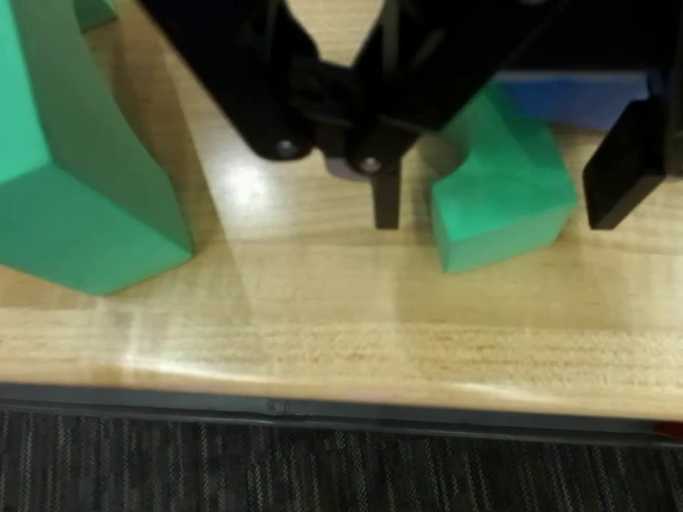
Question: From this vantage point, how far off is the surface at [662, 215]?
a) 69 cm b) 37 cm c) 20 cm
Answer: c) 20 cm

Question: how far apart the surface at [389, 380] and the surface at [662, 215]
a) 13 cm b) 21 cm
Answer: a) 13 cm

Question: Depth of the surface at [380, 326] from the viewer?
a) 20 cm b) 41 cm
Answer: a) 20 cm

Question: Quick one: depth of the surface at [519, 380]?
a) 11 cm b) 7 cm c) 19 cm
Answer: c) 19 cm

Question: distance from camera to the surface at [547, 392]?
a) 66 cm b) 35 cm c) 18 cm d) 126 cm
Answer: c) 18 cm

